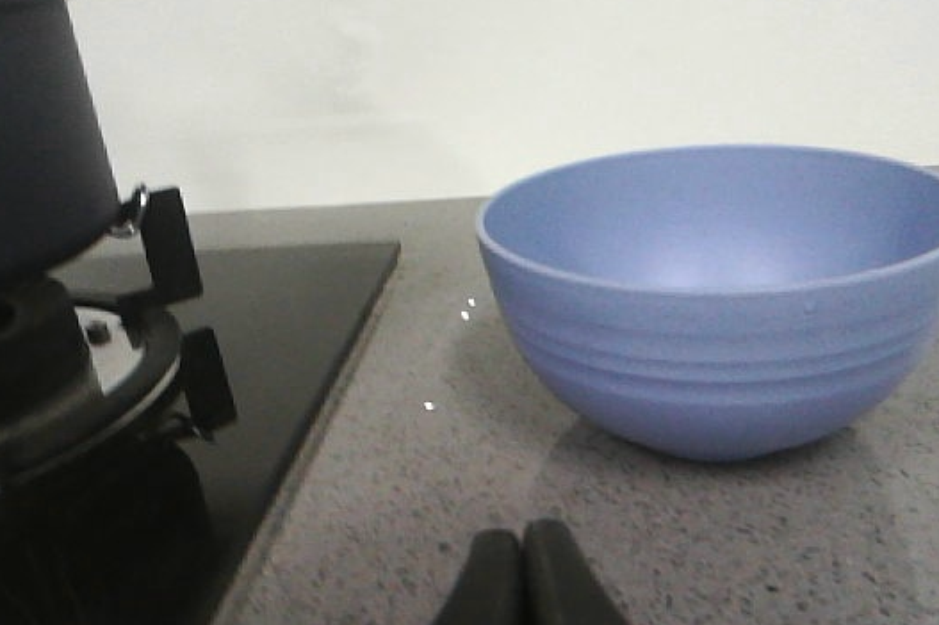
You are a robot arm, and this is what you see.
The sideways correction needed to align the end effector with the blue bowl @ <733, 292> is 5 centimetres to the right.
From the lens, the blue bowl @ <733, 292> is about 21 centimetres away.
